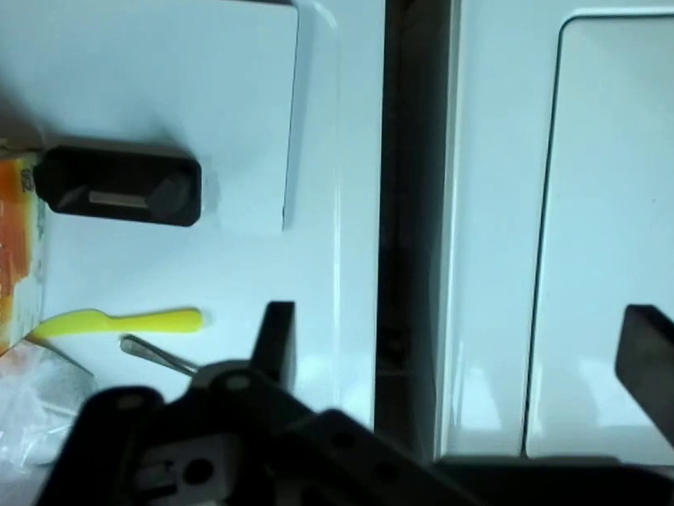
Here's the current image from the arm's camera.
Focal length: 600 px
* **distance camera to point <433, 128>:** 612 mm.
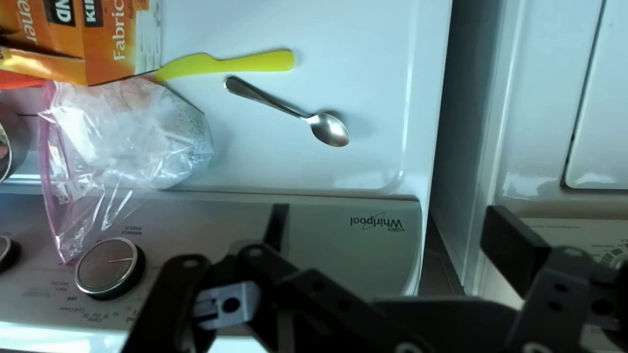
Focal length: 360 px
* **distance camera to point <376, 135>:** 437 mm.
